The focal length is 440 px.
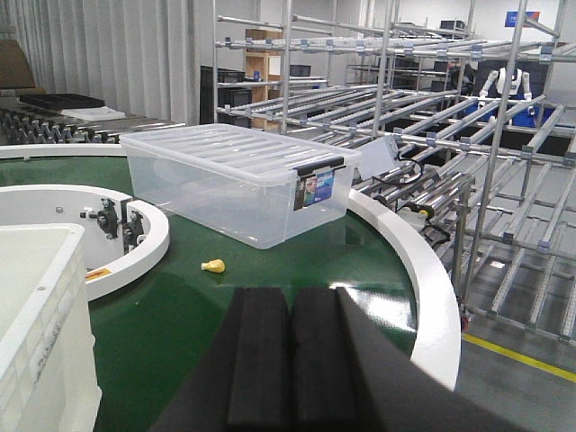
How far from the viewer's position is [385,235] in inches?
41.40

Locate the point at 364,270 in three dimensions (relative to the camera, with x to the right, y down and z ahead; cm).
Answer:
(15.1, 13.8, 90.2)

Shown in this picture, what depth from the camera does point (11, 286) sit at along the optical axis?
49.1cm

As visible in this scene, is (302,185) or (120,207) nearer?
(302,185)

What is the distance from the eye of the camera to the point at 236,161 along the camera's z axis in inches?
40.11

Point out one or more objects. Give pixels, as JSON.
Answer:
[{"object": "clear lidded tub", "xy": [238, 179]}]

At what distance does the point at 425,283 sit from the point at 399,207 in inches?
28.45

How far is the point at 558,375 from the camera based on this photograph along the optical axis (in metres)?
1.972

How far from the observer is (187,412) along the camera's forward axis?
3.08 inches

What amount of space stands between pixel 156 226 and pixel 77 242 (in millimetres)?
532

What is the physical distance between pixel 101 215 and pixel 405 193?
0.991 m

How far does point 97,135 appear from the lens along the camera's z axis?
7.534 ft

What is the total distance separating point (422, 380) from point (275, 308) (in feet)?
0.126

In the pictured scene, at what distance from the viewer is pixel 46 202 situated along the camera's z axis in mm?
1194

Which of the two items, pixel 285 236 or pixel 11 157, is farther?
pixel 11 157

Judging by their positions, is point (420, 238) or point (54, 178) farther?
point (54, 178)

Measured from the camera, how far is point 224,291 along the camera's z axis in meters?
0.801

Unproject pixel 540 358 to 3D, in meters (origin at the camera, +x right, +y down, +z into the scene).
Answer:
(1.157, 0.725, 2.086)
